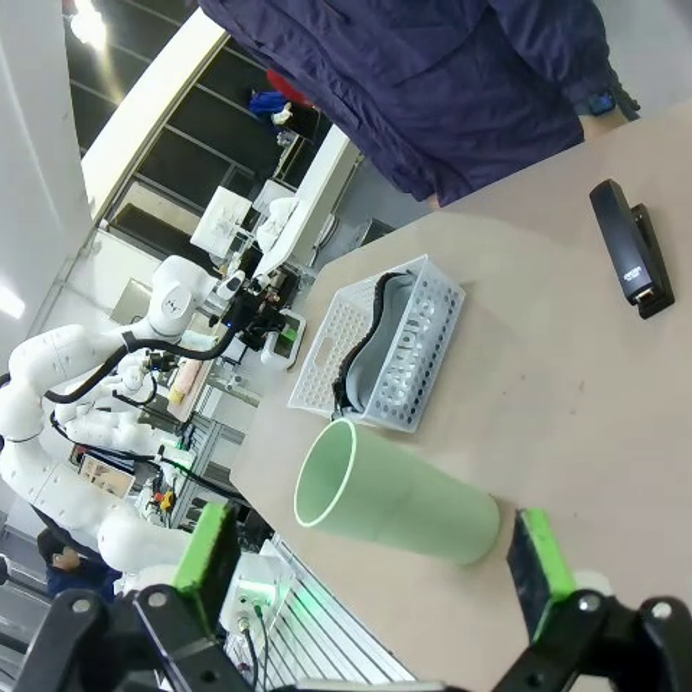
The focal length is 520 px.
**Give me the longest visible dimension of the cup at (400, 505).**
around 17.3 cm

**Would you mind estimating how wide the cup at (400, 505) is?**
around 7.4 cm

**Please estimate how far the basket at (407, 339) lies from the stapler at (630, 250).**
around 29.4 cm

**the stapler at (630, 250) or the basket at (407, 339) nearer to camera**
the stapler

